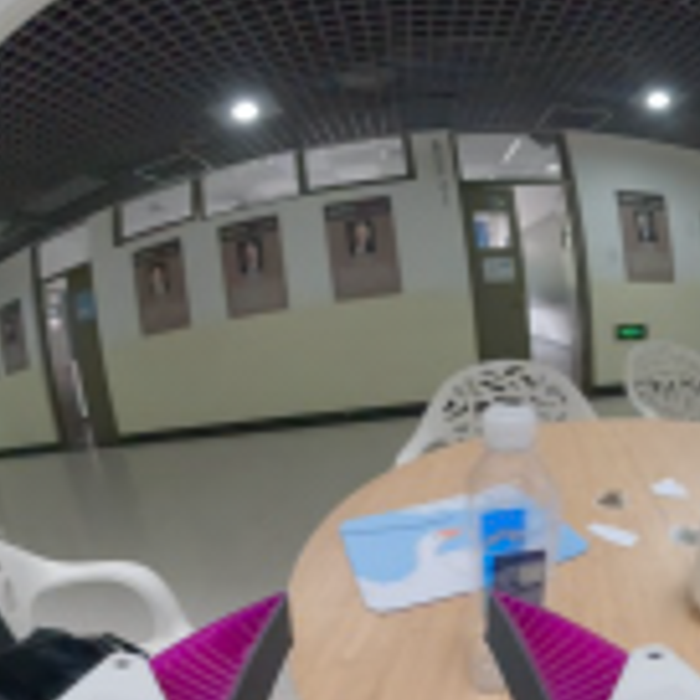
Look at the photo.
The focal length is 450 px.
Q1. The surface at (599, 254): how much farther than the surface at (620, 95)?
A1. Approximately 4.2 ft.

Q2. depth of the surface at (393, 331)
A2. Approximately 13.4 ft.

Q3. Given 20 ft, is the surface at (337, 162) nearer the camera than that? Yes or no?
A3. Yes.

